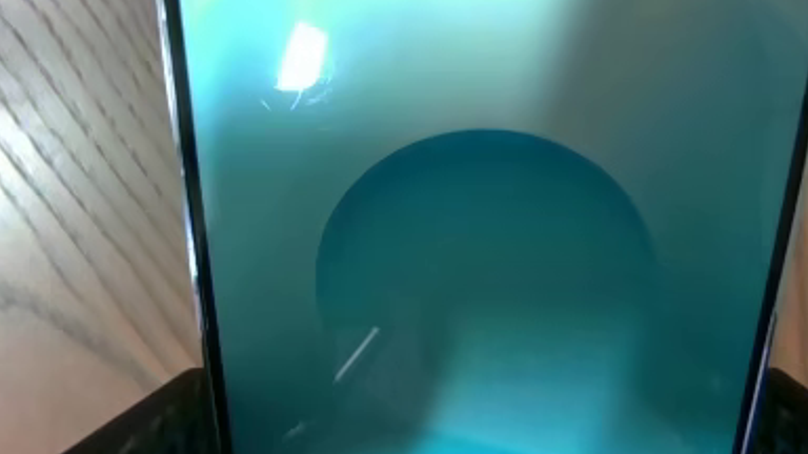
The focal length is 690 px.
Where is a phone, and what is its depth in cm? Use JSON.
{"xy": [497, 57], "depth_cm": 7.5}
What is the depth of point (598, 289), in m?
0.08
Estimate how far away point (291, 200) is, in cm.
8.2
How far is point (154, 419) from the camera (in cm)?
8.1
